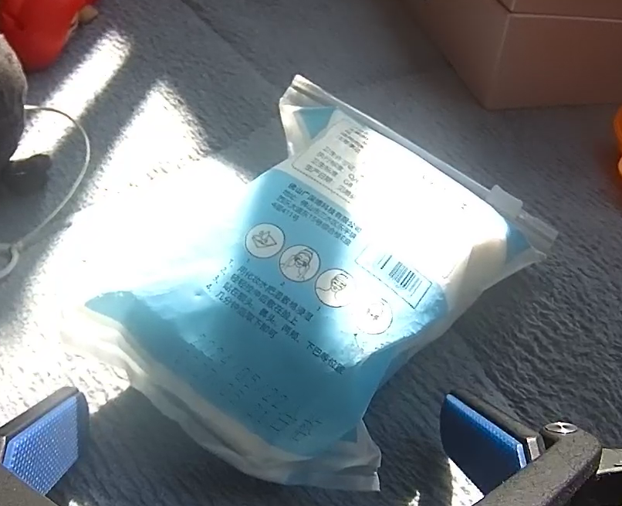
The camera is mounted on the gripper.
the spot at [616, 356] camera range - 6.7 in
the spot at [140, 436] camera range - 5.8 in
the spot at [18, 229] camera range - 7.5 in
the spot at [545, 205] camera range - 8.2 in
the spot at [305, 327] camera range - 5.1 in
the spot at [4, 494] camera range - 2.8 in
